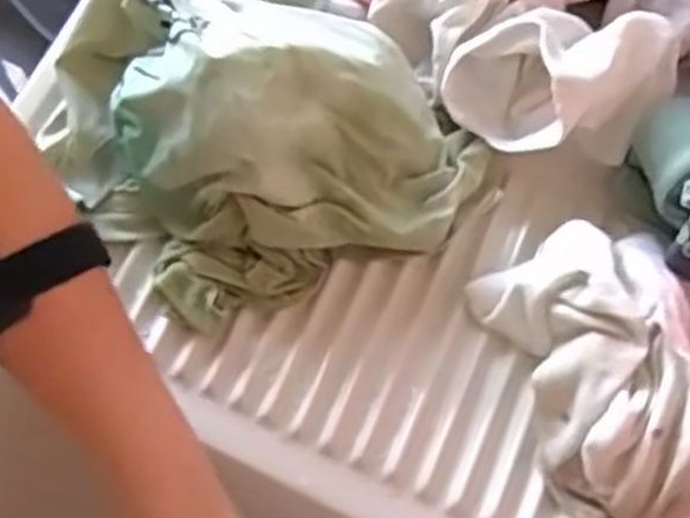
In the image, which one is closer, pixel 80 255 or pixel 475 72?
pixel 80 255

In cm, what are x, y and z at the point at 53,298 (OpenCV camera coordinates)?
(-12.3, 1.7, 37.3)

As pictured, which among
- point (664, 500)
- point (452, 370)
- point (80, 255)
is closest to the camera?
point (80, 255)

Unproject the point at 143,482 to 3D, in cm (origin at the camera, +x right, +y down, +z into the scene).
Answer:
(-8.3, 9.2, 37.3)

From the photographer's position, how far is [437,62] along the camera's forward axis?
1.638 ft

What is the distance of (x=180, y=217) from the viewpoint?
1.525ft

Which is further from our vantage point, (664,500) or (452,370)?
(452,370)

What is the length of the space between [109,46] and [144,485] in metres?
0.247

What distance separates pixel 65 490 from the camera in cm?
55.9

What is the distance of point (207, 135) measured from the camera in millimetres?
429

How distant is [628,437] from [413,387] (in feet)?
0.339

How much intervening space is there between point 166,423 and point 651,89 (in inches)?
12.11

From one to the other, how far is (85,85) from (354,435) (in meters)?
0.239

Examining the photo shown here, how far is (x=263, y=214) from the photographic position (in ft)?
1.469

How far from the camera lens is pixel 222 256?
1.537ft

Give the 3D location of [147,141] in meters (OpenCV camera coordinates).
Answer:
(-0.100, -0.059, 0.450)

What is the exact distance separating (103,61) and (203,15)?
6.9 centimetres

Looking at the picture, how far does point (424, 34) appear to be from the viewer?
0.517 m

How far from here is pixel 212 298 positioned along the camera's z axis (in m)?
0.467

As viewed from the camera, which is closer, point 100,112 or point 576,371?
point 576,371

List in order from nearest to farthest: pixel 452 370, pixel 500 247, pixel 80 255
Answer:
pixel 80 255 < pixel 452 370 < pixel 500 247

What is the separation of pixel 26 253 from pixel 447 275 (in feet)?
0.761

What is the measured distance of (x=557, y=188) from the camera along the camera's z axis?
1.723 ft
